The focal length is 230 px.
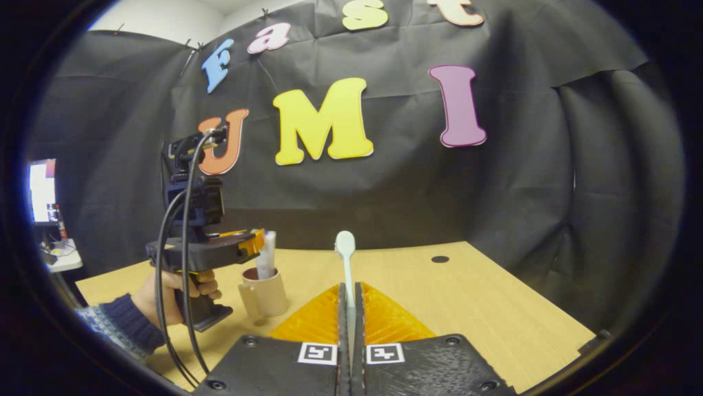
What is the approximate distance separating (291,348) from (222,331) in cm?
35.9

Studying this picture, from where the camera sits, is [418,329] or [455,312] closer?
[418,329]

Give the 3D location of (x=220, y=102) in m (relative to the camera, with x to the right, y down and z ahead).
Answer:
(-0.643, -0.514, 0.844)

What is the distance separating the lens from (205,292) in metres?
0.198

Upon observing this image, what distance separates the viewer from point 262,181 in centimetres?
79.3

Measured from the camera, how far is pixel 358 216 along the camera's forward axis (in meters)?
0.737

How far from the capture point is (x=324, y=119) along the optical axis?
0.710 m

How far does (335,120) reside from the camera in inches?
27.52

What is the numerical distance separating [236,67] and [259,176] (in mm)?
664

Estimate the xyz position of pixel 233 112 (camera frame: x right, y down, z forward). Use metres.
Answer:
(-0.533, -0.424, 0.822)

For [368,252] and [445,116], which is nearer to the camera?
[445,116]

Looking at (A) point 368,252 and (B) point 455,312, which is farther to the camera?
(A) point 368,252

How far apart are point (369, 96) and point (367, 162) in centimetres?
25.4

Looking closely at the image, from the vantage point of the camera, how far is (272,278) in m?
0.342

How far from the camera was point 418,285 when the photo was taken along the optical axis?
17.76 inches

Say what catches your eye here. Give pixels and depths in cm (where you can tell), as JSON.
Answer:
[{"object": "toothpaste", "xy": [267, 254]}, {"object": "cup", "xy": [263, 295], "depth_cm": 33.0}, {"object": "toothbrush", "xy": [345, 256]}]

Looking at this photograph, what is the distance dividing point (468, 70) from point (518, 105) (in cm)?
21.1

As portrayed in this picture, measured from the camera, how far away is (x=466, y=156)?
1.970ft
